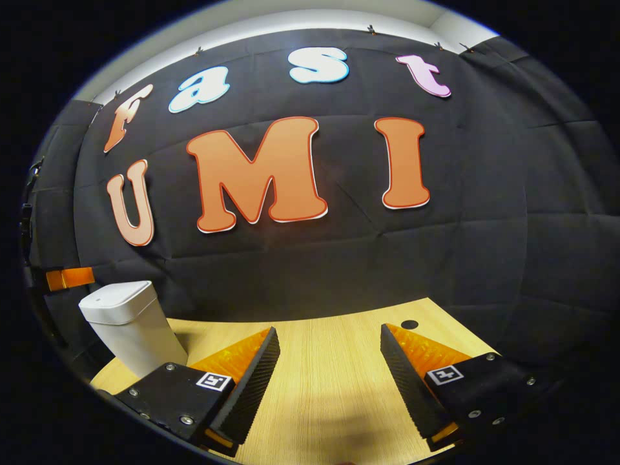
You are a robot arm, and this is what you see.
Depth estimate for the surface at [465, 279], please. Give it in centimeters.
Roughly 73.8 cm.
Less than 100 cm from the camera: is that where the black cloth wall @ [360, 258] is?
Yes
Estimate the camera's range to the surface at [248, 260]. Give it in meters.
About 0.637 m from the camera.
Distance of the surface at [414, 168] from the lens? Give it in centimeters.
I'd estimate 60.4 cm.
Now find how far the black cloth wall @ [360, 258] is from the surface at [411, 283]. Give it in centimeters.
My estimate is 26.7 cm.
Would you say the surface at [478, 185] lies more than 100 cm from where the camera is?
No
